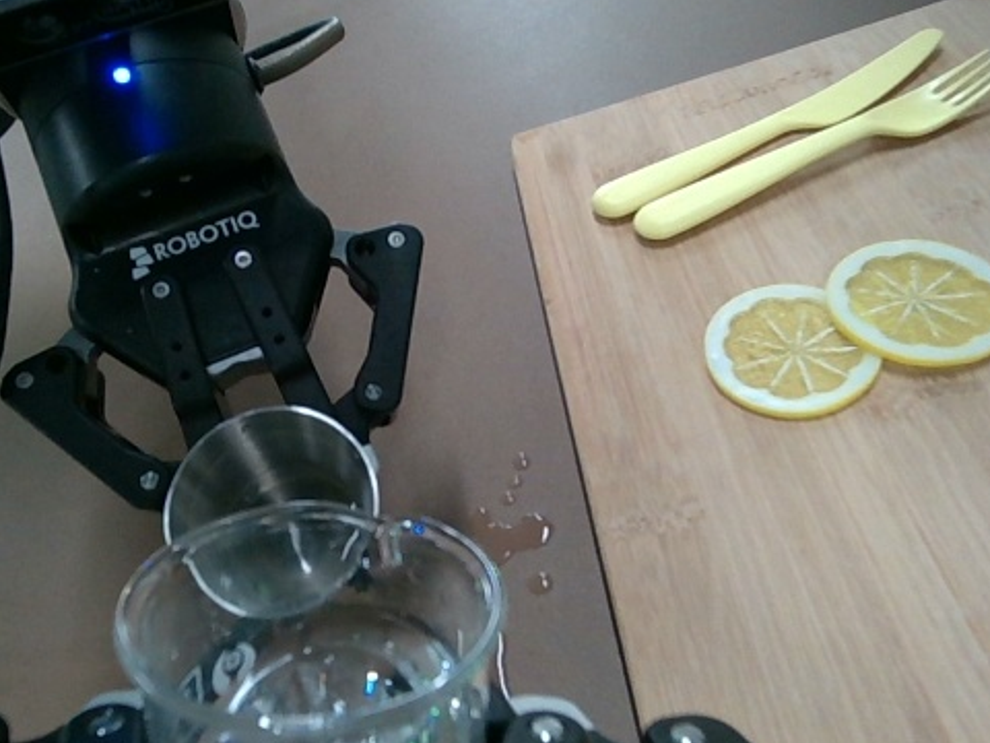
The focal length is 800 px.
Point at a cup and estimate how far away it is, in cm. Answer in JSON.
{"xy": [314, 684], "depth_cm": 12.9}
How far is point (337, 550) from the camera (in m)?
0.145
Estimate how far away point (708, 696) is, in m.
0.225
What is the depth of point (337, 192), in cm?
47.7
